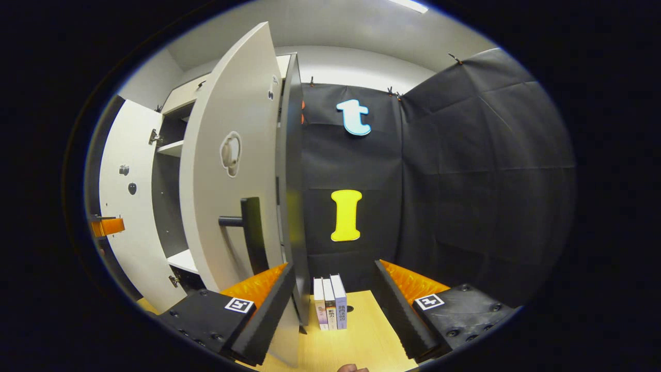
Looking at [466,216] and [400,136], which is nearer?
[466,216]

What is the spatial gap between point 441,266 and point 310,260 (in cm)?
71.1

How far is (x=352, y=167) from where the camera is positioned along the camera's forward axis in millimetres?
901

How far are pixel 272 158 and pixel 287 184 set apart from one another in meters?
0.070

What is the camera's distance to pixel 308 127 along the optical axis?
33.93 inches

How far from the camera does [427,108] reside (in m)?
0.710

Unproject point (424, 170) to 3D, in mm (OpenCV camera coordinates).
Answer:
(500, -118, 781)

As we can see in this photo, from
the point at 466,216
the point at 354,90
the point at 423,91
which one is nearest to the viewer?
the point at 466,216

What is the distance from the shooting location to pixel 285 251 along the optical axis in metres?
0.331

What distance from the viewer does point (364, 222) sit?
91.1cm

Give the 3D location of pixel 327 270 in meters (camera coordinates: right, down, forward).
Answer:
(-0.022, 0.543, 0.868)

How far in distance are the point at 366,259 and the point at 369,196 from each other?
44.0cm

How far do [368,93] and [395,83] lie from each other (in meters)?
0.337

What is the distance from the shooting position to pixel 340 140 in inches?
35.11

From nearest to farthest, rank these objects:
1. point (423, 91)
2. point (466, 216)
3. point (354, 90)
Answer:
point (466, 216), point (423, 91), point (354, 90)

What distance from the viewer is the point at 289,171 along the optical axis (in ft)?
1.207

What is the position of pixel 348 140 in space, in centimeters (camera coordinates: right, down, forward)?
(9.6, -31.5, 90.0)

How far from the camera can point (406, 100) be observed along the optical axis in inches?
34.51

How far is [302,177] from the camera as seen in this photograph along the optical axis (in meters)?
0.848

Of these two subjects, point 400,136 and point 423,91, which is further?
point 400,136

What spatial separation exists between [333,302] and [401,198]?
767 mm

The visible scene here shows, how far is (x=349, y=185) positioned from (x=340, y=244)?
37.9 cm

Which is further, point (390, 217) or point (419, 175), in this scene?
point (390, 217)
